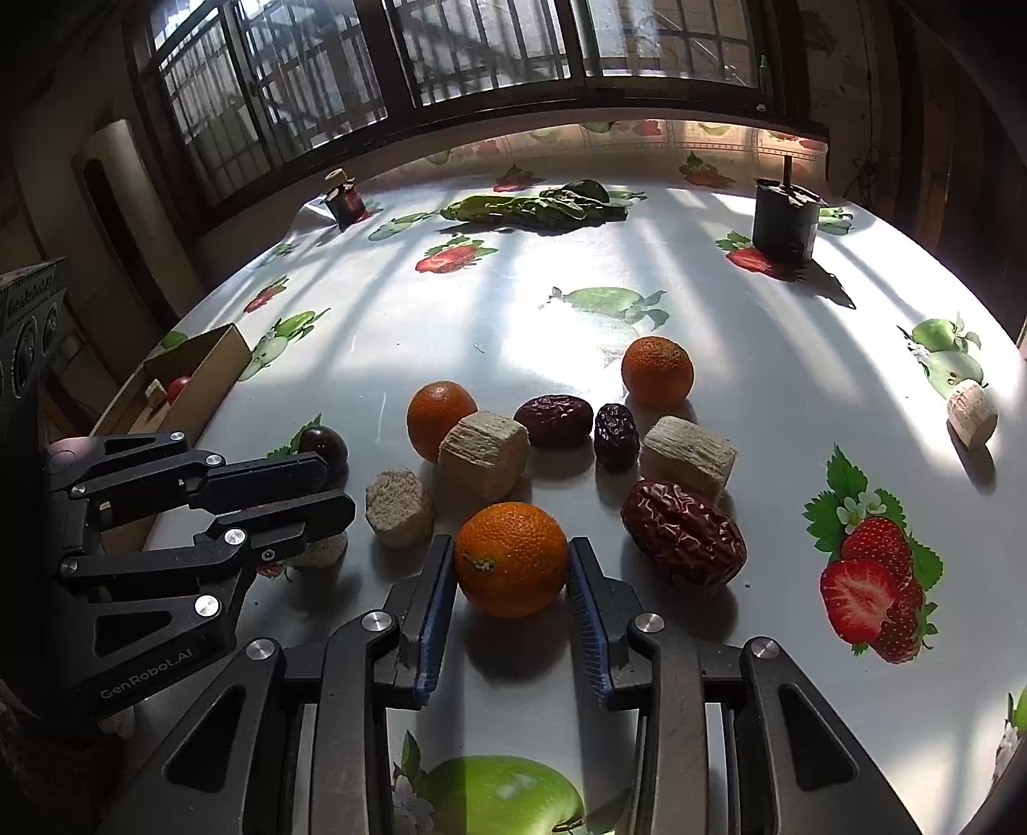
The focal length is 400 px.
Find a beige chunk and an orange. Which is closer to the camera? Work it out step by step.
Beige chunk: pixel (483, 453), depth ≈ 13.3 cm
Orange: pixel (511, 561), depth ≈ 10.3 cm
Depths: 10.3 < 13.3
Closer to the camera: orange
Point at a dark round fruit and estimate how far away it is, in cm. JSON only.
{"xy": [326, 442], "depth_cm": 17.1}
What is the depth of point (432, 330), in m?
0.24
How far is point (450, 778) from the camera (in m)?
0.09
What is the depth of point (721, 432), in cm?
15.0
